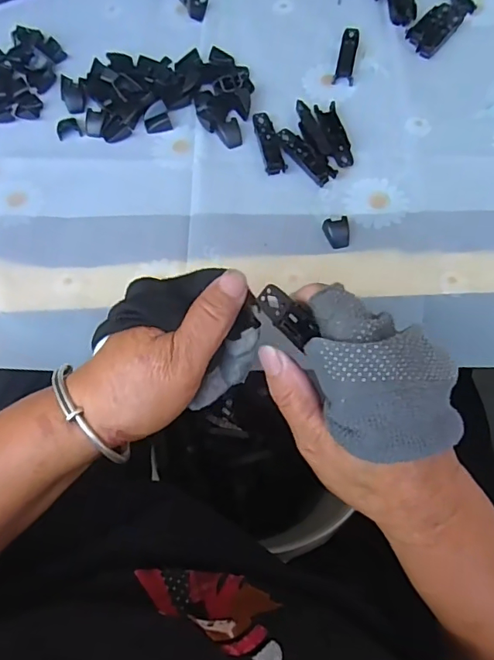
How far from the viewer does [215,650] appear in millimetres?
218

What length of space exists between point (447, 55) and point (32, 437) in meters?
0.47

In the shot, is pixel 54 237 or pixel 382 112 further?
pixel 382 112

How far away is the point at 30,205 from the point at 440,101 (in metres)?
0.36

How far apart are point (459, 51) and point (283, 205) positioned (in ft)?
0.77

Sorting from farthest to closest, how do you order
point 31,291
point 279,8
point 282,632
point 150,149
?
point 279,8, point 150,149, point 31,291, point 282,632

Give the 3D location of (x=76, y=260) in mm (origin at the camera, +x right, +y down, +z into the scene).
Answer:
(-131, -53, 385)

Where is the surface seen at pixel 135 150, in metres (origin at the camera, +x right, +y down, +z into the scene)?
(-0.094, -0.152, 0.424)

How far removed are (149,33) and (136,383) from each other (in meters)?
0.39

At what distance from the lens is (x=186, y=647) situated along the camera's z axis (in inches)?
8.58

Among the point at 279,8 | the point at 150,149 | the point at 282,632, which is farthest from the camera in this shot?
the point at 279,8

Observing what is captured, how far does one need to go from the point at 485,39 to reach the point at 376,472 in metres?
0.44

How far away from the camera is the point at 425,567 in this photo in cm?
25.1

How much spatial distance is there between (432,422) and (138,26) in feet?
1.50

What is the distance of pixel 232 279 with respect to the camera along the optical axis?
0.846ft

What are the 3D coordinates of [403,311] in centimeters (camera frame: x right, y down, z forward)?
(11.6, -1.4, 37.1)

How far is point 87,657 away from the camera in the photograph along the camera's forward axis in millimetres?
207

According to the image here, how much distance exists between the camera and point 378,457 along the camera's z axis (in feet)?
0.73

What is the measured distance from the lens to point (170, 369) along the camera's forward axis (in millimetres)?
240

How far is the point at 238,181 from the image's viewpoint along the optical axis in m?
0.41

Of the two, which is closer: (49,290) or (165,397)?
(165,397)

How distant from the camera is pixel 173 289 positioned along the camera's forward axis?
10.20 inches

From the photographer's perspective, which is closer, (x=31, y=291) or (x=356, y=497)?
(x=356, y=497)
